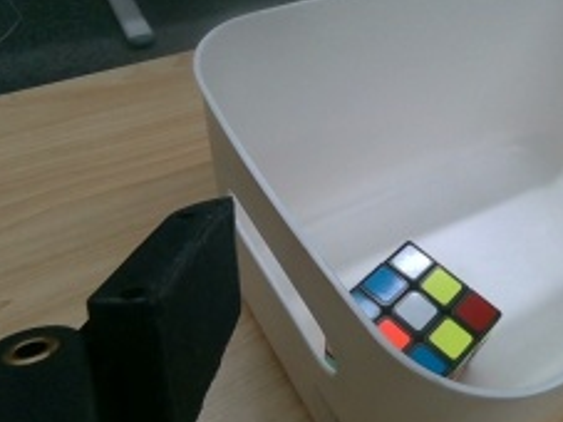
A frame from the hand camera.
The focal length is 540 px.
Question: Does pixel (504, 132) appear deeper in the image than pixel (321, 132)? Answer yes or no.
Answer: yes

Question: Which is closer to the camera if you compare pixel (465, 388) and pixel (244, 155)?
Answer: Pixel (465, 388) is closer.

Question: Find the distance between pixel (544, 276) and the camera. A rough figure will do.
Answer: Estimated at 31 cm.

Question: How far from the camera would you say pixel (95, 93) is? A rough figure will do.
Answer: Pixel (95, 93) sits about 42 cm away.

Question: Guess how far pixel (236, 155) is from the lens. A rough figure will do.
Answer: 18 cm, roughly.

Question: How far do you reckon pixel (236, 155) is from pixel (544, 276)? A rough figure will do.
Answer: Around 23 cm, point to point.

